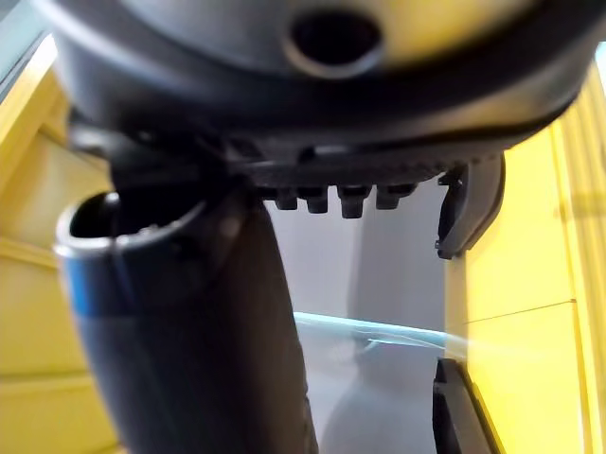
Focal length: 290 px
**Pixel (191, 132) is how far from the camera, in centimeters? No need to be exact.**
5cm

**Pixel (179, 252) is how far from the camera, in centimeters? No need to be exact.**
5cm

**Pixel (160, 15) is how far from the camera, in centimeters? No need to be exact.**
4cm

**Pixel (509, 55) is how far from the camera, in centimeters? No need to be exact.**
5cm

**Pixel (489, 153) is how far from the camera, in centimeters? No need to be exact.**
6cm

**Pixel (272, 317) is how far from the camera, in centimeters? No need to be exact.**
7cm

